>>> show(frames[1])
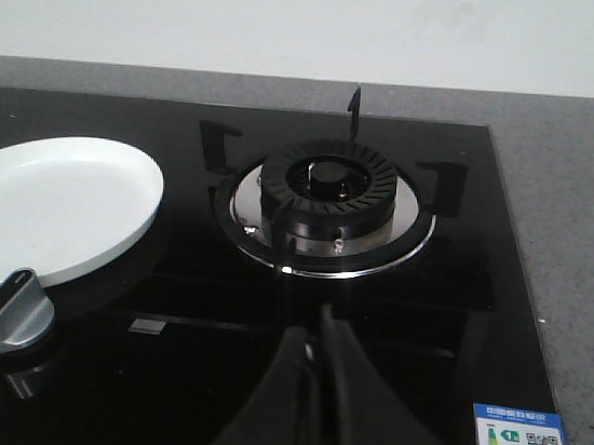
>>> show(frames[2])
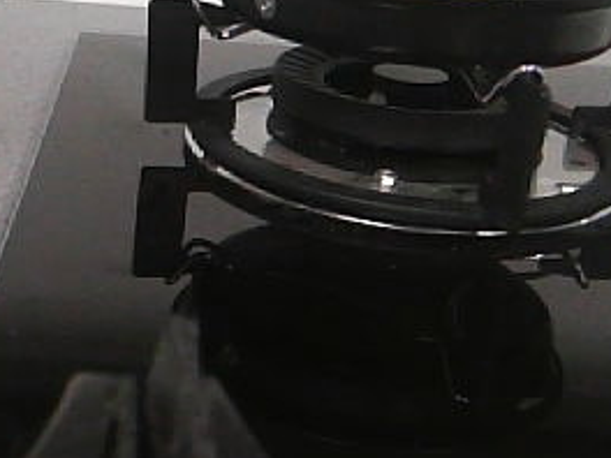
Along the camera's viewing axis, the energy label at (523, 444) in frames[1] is 0.28 metres out.
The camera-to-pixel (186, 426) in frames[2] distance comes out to 0.11 metres.
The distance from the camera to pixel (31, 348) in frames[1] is 0.32 metres.
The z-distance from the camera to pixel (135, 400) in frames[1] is 0.30 metres.
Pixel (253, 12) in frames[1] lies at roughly 0.63 metres from the camera.
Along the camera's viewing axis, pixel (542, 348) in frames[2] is 0.34 metres out.
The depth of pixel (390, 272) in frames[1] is 0.38 metres.
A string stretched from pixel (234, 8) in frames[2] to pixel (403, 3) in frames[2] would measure 0.06 metres.
